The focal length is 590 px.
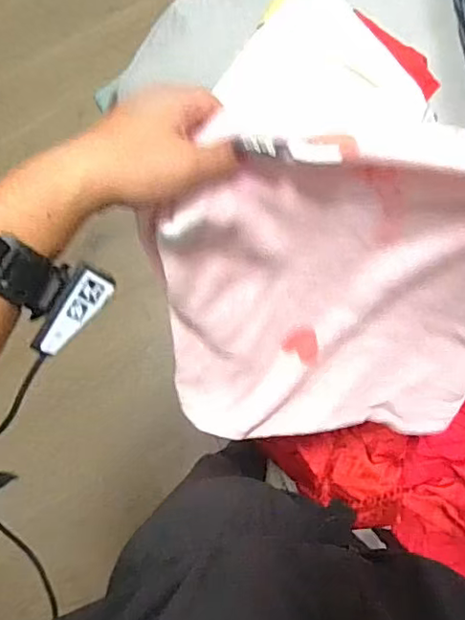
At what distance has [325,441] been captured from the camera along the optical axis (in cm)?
99.0

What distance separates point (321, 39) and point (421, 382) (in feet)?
1.632

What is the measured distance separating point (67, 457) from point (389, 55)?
1.357m

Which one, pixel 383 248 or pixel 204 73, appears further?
pixel 204 73

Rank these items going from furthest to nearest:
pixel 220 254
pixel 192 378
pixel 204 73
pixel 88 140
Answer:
pixel 204 73 → pixel 192 378 → pixel 220 254 → pixel 88 140

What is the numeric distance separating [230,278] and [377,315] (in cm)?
16.6

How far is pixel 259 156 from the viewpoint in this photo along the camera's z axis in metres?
0.430

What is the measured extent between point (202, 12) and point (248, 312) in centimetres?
81.3

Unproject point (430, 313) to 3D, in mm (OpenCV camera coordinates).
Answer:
(206, 8, 590)

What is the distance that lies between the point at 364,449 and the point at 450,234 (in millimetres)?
574

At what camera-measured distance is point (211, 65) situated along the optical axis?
3.655ft

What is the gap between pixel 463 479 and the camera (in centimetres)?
92.9

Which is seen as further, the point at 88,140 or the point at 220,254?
the point at 220,254

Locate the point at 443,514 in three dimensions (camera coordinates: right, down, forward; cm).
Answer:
(36.8, 35.9, 95.5)

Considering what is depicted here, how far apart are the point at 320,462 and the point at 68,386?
923 millimetres

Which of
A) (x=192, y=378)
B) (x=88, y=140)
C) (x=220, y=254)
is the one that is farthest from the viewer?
(x=192, y=378)

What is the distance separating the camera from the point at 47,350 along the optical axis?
41.2 centimetres

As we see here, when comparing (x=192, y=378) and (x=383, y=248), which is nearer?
(x=383, y=248)

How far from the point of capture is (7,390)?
5.377 ft

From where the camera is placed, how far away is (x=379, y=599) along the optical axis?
1.216 ft

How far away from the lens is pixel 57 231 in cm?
38.4

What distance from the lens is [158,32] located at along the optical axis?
1.198m

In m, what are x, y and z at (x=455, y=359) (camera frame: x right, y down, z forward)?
(0.254, 0.060, 0.639)
